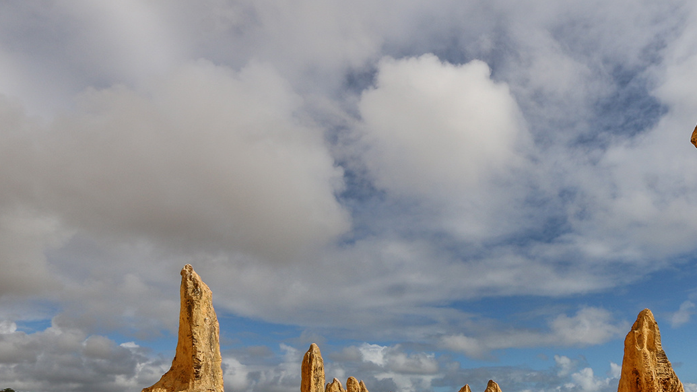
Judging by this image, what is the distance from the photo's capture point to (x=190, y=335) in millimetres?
20001

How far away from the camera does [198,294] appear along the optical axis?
2090 cm

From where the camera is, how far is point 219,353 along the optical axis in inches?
851

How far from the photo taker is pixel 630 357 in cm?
1656
